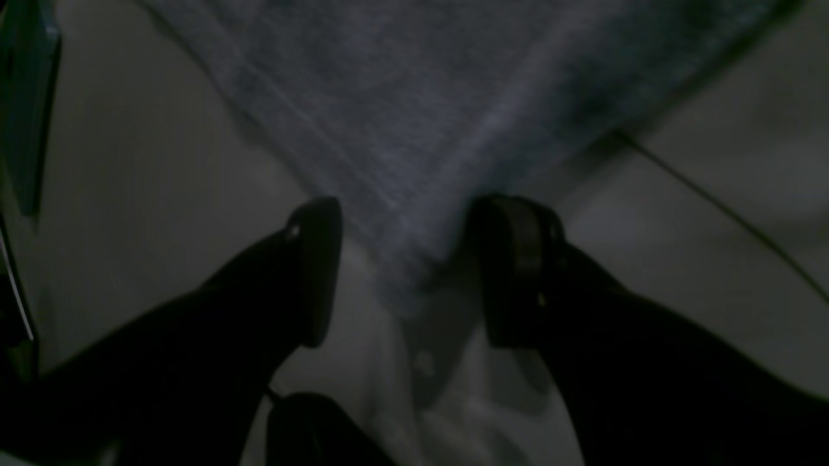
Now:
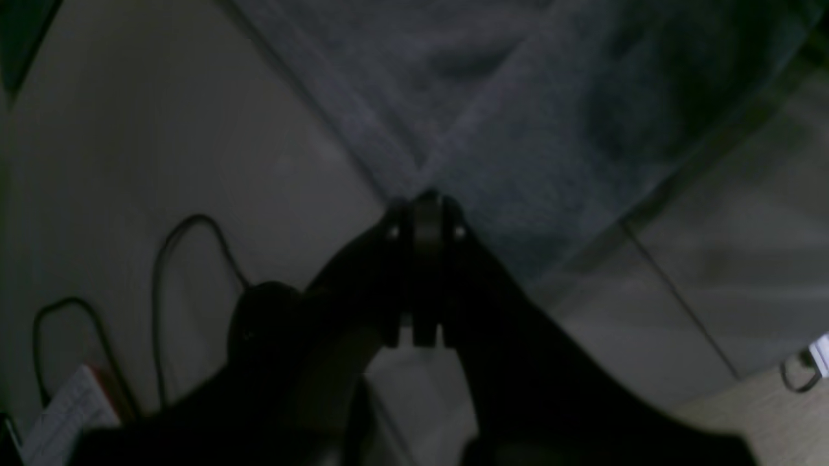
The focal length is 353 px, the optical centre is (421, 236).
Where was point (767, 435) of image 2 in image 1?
out of view
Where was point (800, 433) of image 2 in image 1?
out of view
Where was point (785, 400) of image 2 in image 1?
out of view
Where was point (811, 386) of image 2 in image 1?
out of view
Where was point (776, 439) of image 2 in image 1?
out of view
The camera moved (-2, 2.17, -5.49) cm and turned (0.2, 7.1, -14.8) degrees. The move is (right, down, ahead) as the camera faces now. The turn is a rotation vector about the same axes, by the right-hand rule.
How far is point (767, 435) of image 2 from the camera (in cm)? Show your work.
Same point in image 1: out of view, so can't triangulate
Estimated depth ≈ 72.7 cm
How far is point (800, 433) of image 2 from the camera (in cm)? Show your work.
Same point in image 1: out of view, so can't triangulate
Estimated depth ≈ 70.4 cm
